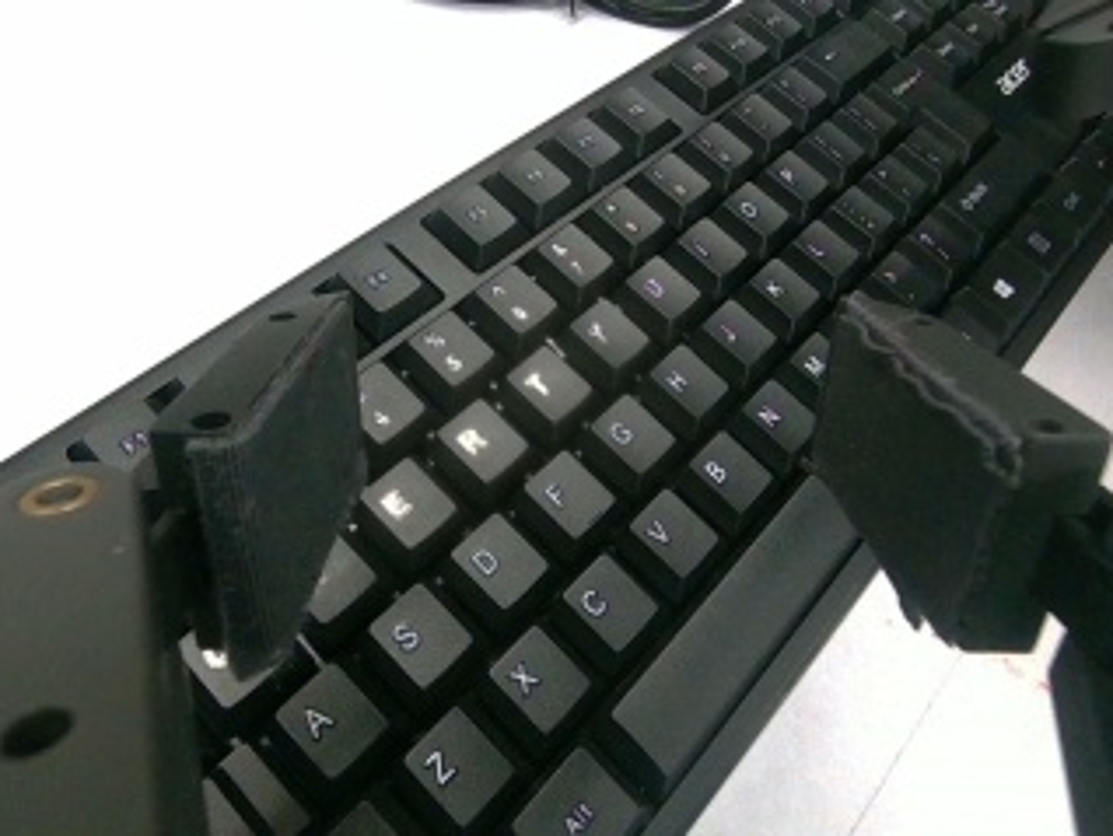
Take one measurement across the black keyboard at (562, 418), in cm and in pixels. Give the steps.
Actual span ≈ 13.0 cm
Edges: (424, 197), (759, 730)
Span in pixels = sqrt((759 - 424)^2 + (730 - 197)^2) = 630 px
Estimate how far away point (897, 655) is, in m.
0.161
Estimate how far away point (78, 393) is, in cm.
15.7
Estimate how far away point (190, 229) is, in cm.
18.1
